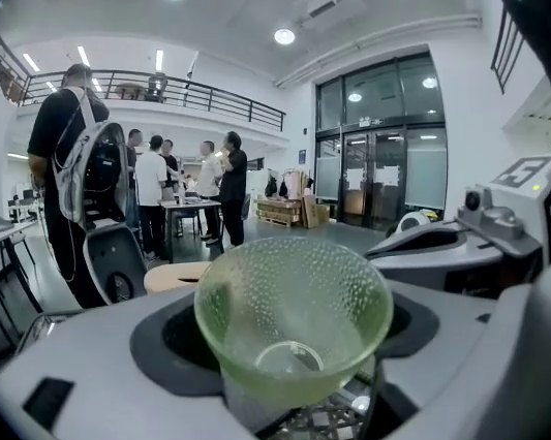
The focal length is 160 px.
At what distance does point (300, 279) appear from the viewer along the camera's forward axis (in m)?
0.105

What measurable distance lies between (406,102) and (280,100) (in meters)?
4.033

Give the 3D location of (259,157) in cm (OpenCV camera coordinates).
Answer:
(-67.5, -262.1, 623.8)

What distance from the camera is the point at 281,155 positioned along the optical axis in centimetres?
521.7

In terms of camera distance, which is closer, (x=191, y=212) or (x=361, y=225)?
(x=191, y=212)

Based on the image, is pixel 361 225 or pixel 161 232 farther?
pixel 361 225

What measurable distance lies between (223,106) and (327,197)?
3.997 m

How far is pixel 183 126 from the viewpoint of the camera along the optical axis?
2.978 m

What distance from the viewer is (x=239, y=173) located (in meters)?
1.854

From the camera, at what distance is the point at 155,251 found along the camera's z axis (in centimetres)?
181.4

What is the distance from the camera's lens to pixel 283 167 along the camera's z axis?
523.0 centimetres

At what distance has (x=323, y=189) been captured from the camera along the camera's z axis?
4.543 m

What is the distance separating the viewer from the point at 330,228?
3610 millimetres

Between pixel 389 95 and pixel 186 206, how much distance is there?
4.776 meters

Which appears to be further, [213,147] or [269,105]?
[269,105]

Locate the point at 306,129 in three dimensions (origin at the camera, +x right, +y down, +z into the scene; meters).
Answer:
(0.932, -2.779, 4.269)

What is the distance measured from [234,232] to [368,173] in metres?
3.415

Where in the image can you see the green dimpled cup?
(292, 309)
